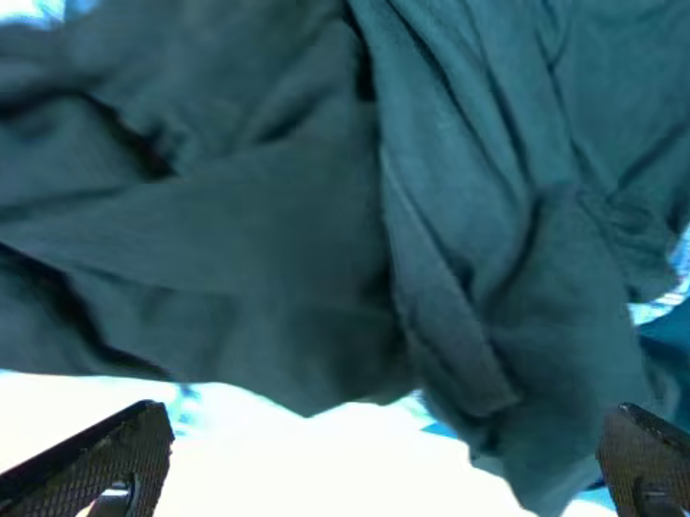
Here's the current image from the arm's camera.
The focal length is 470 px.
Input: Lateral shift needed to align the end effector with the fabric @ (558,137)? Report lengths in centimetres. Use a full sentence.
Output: The lateral move that lines the hand up with the fabric @ (558,137) is 5.7 cm to the right.
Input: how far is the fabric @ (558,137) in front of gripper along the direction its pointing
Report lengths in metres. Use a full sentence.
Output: Along the tool axis, the fabric @ (558,137) sits beyond the tool tip by 0.084 m.
